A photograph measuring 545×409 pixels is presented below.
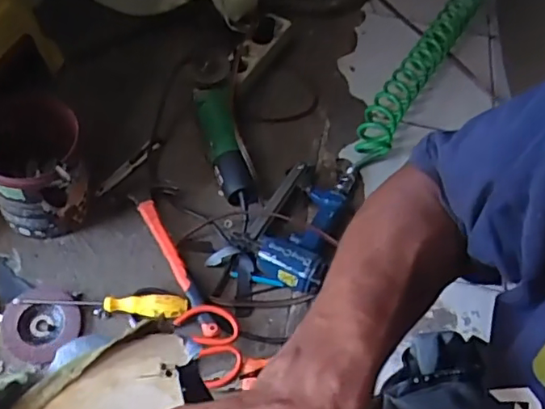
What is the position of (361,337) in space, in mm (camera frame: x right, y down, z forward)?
(47, 70, 294)

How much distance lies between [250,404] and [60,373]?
5.28 inches

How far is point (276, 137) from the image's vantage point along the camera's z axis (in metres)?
0.94

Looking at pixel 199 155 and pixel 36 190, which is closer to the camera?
pixel 36 190

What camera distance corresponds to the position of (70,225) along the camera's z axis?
77.5 cm

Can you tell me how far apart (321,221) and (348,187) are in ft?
0.28

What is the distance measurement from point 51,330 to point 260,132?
17.84 inches

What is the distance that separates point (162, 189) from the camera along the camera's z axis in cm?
82.0

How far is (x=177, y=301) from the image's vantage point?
72.2cm

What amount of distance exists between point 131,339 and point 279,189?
518 mm

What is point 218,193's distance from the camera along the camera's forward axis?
848 millimetres

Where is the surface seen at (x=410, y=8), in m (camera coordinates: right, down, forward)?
(0.320, -0.456, 1.304)

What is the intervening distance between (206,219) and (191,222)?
0.02 m

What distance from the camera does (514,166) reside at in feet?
0.99

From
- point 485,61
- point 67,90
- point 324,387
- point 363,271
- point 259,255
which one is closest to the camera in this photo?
point 324,387

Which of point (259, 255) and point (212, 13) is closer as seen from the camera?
point (259, 255)

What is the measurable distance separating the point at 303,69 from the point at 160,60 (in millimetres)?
319

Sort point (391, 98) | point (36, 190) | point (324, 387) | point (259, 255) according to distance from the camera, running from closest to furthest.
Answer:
1. point (324, 387)
2. point (36, 190)
3. point (259, 255)
4. point (391, 98)

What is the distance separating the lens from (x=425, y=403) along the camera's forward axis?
0.43 metres

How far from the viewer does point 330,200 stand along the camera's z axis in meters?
0.83

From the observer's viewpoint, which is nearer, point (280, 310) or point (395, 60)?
point (280, 310)

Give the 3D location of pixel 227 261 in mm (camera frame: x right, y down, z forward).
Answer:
(-64, 81, 778)

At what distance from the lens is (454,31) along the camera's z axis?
113.3cm
